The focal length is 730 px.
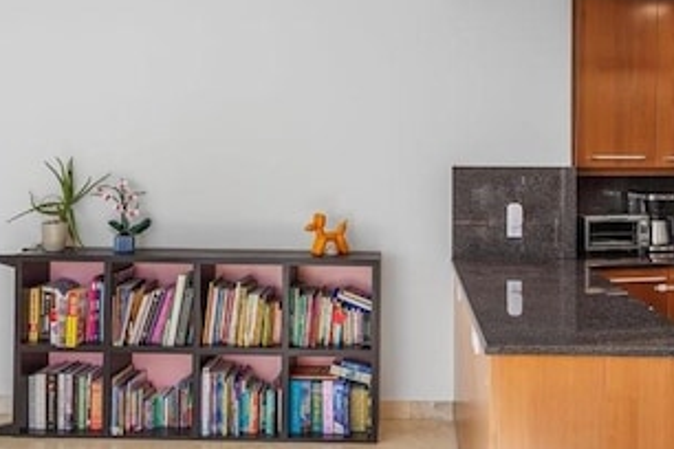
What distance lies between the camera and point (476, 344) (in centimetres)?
236

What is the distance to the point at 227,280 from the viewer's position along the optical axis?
389cm

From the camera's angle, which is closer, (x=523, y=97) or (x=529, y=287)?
(x=529, y=287)

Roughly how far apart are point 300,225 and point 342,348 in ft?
2.30

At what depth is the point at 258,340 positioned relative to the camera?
147 inches

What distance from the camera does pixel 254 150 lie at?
12.8 feet

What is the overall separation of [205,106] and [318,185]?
2.43ft

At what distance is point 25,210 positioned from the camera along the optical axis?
153 inches

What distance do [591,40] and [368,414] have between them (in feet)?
7.77

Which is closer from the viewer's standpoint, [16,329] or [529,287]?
[529,287]

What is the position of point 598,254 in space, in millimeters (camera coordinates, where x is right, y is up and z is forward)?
(1447, -159, 4076)

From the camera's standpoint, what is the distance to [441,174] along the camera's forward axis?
3.94 metres

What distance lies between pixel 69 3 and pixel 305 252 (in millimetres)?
1843

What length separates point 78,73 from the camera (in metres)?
3.86

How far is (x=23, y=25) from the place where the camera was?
384 centimetres

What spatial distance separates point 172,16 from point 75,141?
0.85m

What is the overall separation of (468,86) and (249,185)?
1292 mm

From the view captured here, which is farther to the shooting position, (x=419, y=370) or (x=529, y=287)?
(x=419, y=370)

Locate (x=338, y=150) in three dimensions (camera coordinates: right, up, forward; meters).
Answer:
(0.00, 0.40, 3.91)

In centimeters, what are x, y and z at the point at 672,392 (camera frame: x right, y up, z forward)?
(94, -47, 207)

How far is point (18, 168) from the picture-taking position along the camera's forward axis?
12.7ft
